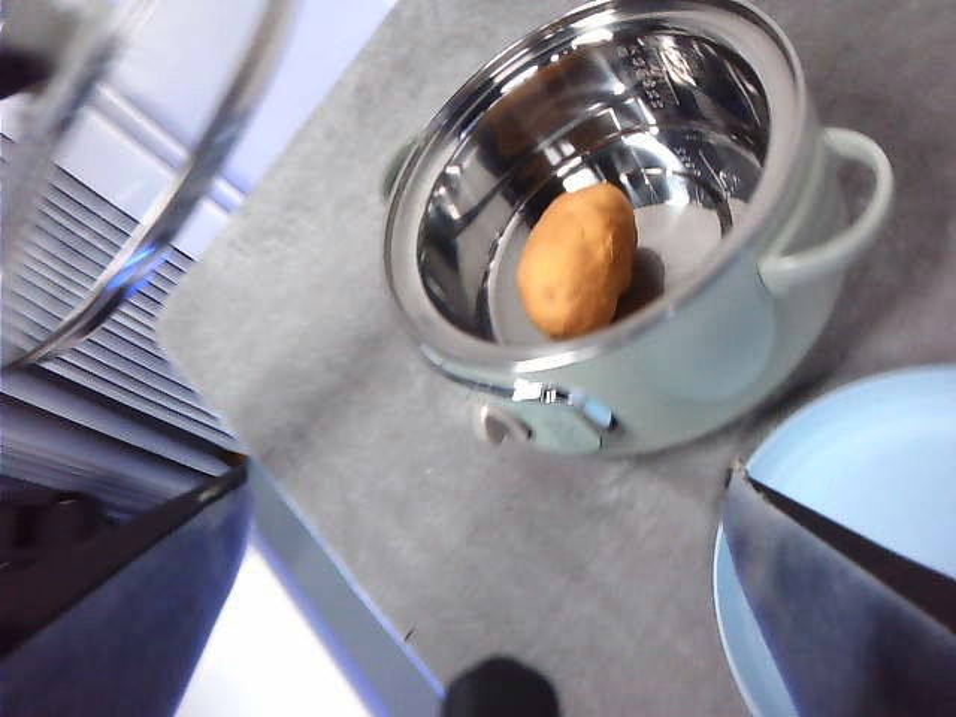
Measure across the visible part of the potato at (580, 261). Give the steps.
True size ≈ 6.4 cm
Endpoints: (528, 240), (630, 281)
Size in pixels = √((630 − 528)² + (281 − 240)²) = 110 px
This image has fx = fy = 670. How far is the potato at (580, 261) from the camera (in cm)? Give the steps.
Depth = focal length × true size ÷ size in pixels = 670 × 6.4 ÷ 110 = 39.0 cm
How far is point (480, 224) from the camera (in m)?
0.447
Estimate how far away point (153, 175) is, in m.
1.350
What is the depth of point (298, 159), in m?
0.786
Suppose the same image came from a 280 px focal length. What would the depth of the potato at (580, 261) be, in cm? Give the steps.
Depth = focal length × true size ÷ size in pixels = 280 × 6.4 ÷ 110 = 16.3 cm
